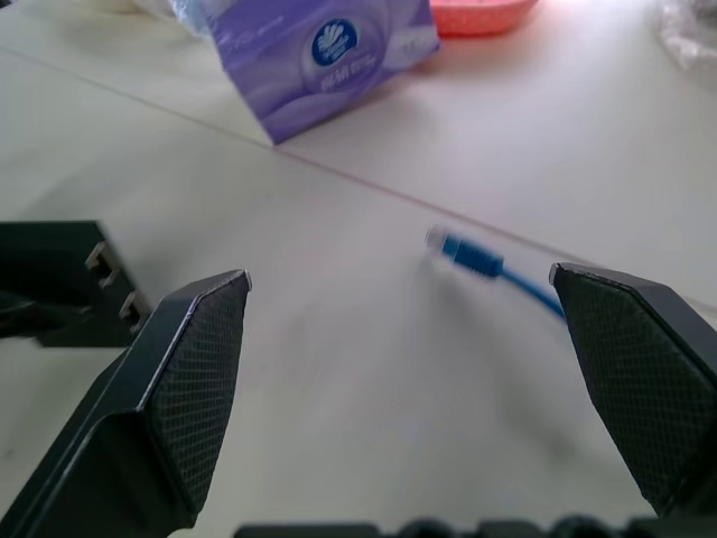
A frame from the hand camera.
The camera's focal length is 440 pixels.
> What depth would a depth sensor at the camera report for the surface at (373, 27)? Roughly is fine.
0.25 m
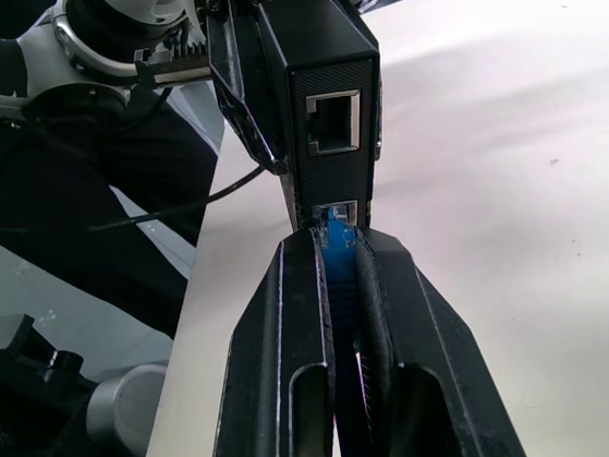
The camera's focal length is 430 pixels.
> What depth would a depth sensor at the camera report for the surface at (294, 291)? Roughly is fine.
0.07 m
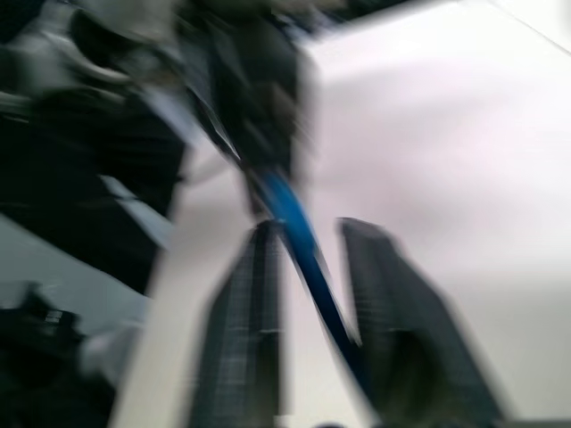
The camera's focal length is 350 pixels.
> What depth would a depth sensor at the camera report for the surface at (261, 123)? Roughly is fine.
0.11 m
